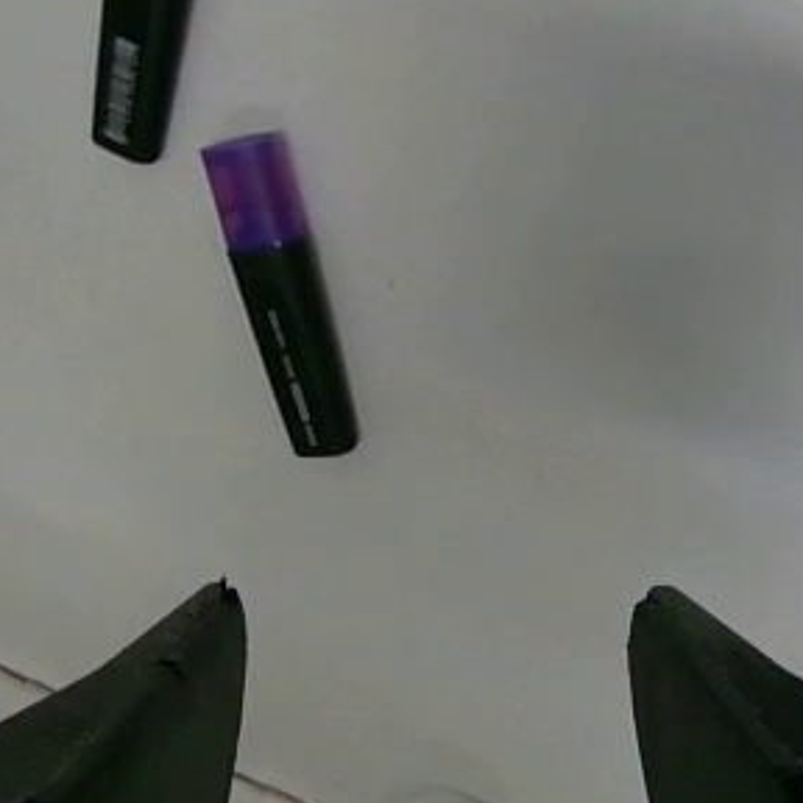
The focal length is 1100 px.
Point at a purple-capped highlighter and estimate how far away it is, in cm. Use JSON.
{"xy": [255, 185], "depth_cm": 33.0}
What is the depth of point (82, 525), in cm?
44.0
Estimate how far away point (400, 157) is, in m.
0.324
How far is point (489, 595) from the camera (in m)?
0.378
